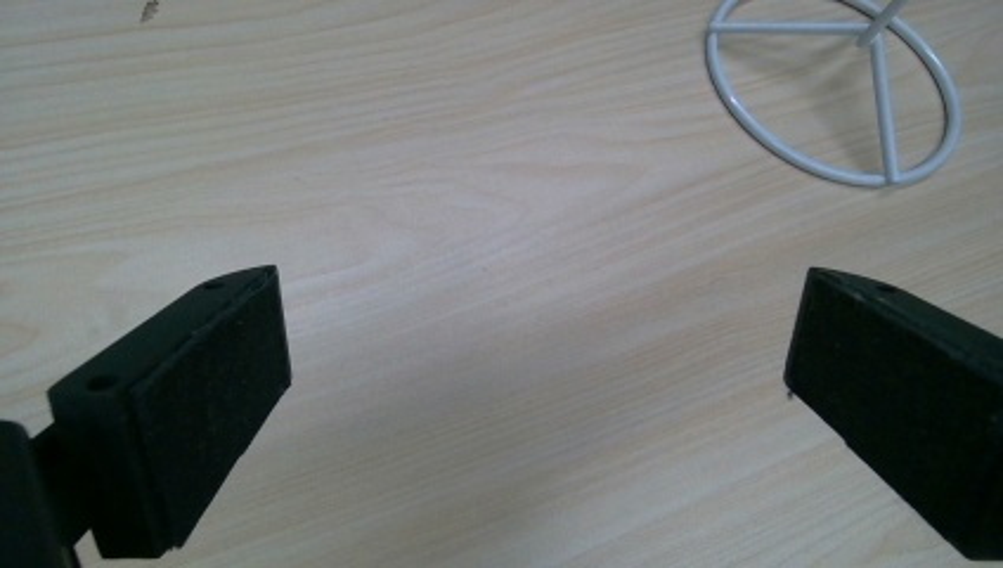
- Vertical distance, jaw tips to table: 8.4 centimeters
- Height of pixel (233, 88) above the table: 0.0 centimeters
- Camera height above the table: 18.6 centimeters
